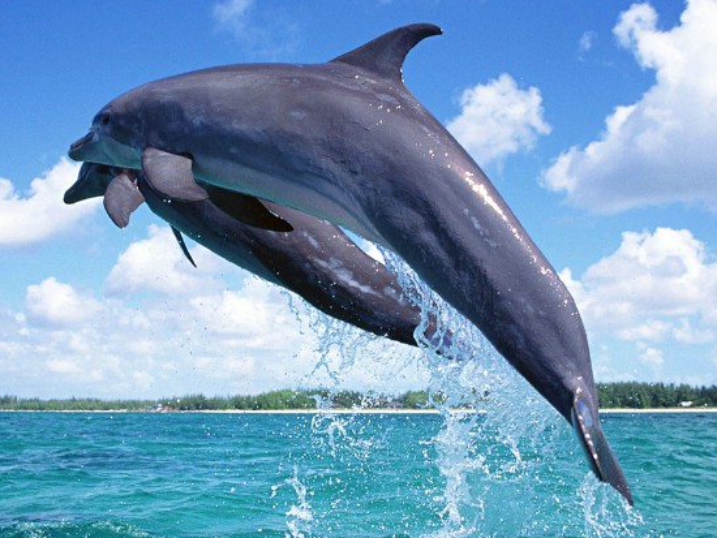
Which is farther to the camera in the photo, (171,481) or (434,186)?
(171,481)

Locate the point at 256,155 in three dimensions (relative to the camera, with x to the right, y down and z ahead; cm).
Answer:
(-53, -59, 413)

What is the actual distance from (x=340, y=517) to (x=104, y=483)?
660 cm

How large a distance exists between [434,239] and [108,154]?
8.65 ft

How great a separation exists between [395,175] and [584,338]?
1.13 metres

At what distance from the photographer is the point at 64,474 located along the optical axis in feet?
60.2

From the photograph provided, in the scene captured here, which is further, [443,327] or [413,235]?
[443,327]

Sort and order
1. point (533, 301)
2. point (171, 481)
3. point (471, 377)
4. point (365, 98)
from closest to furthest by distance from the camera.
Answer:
point (533, 301), point (365, 98), point (471, 377), point (171, 481)

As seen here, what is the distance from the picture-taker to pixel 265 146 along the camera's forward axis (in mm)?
4087

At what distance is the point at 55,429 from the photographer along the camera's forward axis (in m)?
47.5

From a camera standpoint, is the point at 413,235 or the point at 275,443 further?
the point at 275,443

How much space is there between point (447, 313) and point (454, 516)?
3.45 m

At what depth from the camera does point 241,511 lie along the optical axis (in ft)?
43.9

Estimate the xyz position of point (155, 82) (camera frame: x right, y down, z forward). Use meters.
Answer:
(-1.25, -1.15, 4.89)

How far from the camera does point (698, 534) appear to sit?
39.5 ft

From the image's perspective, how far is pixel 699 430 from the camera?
1872 inches

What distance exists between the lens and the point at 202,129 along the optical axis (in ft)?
14.2

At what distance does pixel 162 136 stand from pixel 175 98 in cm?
23

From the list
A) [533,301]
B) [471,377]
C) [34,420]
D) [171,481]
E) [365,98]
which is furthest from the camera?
[34,420]

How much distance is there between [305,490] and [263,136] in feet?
42.2

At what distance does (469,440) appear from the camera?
625 cm

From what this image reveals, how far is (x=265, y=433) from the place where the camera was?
144 feet

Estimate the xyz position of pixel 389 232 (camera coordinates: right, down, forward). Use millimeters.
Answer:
(141, -171, 3754)
